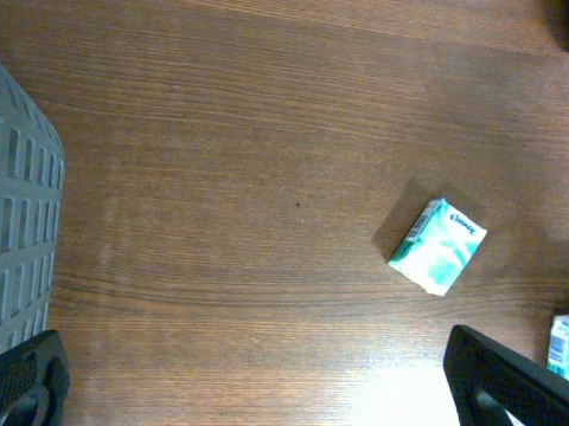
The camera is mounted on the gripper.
I want the depth gap: how far behind pixel (300,349) is pixel (563,82) (millimetres)? Answer: 67mm
I want the depth gap: how far behind pixel (25,207) is pixel (279,213) (millimetres)? Answer: 149mm
Can you tell how far pixel (440,410) is from the camera (millimetres)? Answer: 384mm
what is distance of pixel (390,141) to the camera
Measure in millimetres. Answer: 379mm
Estimate depth: pixel (245,149). Measure in millimetres. Answer: 348mm
Measure the straight-line distance from pixel (440,410) to pixel (25,207). Measure in millimetres. Answer: 398mm
